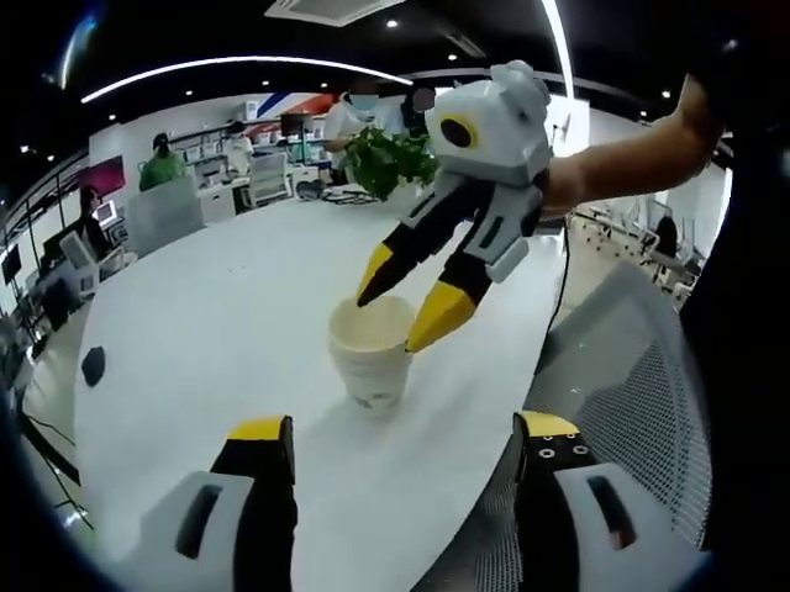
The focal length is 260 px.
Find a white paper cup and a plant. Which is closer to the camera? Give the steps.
White paper cup: pixel (368, 336), depth ≈ 23.2 cm
Plant: pixel (383, 160), depth ≈ 72.3 cm
Compare the depths: 23.2 < 72.3
Closer: white paper cup
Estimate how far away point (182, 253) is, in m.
0.634
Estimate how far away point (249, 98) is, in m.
3.546
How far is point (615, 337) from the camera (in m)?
0.237
